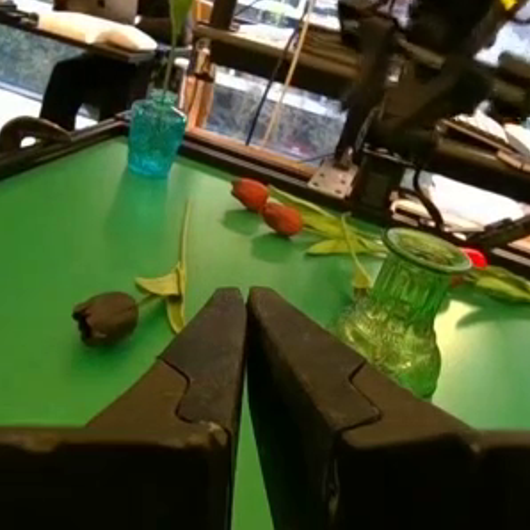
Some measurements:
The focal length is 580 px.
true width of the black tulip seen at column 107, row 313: 4.3cm
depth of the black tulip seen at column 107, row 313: 39.1cm
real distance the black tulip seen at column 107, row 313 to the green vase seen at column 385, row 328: 17.9cm
